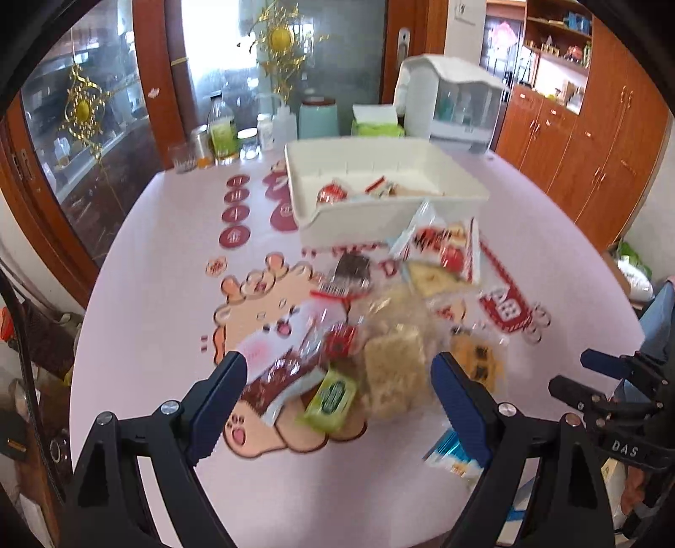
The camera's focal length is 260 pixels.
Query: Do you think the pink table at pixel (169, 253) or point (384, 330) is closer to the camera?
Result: Point (384, 330).
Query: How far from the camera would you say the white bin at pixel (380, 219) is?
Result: 34.7 cm.
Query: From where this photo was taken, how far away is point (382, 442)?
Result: 22.2 cm.
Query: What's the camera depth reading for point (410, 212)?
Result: 34.3 cm.
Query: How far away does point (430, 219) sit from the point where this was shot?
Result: 32.0 cm.
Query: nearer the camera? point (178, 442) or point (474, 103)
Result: Point (178, 442).
